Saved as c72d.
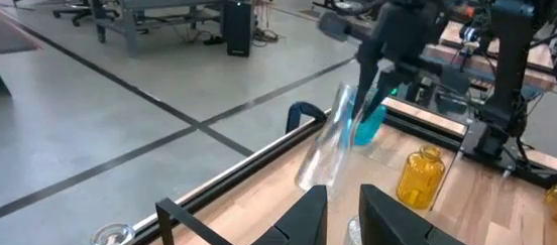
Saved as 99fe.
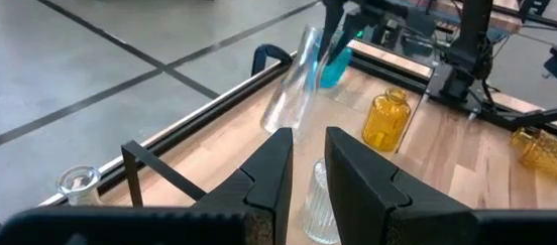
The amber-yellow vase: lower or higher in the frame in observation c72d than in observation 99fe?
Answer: lower
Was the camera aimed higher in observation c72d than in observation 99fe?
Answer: yes
